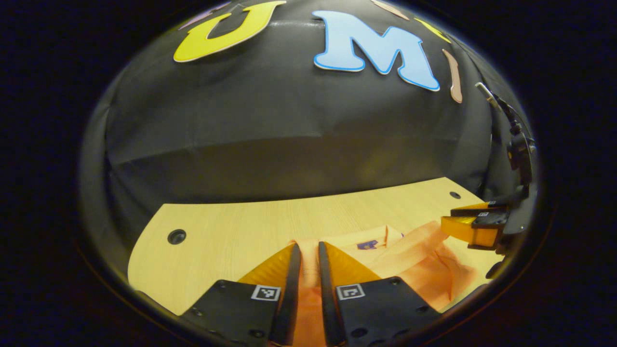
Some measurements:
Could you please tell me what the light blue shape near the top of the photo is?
It is a cut-out letter M attached to the dark backdrop.
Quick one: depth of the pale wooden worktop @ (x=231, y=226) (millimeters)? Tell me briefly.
The pale wooden worktop @ (x=231, y=226) sits about 282 mm away.
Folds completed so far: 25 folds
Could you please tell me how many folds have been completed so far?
So far, 25 folds have been completed.
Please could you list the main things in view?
In view are a pale wooden table, orange fabric, black and orange grippers, a dark backdrop and colourful cut-out letters.
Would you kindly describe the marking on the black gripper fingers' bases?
Each one has a small square black-and-white marker, similar to a printed tag.
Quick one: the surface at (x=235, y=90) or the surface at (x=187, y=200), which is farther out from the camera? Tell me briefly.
The surface at (x=187, y=200) is farther.
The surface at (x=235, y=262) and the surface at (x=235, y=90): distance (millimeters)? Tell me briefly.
Best guess: 374 mm.
